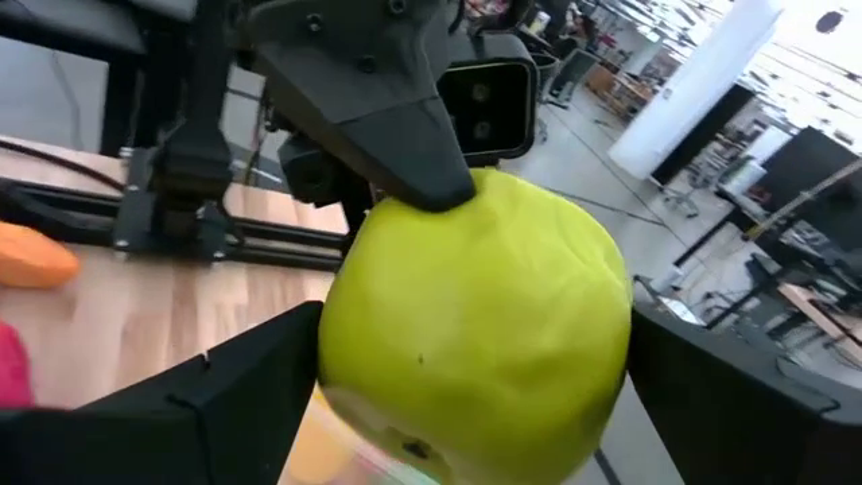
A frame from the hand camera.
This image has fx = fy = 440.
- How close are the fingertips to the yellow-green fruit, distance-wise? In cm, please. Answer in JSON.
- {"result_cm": 2.7}
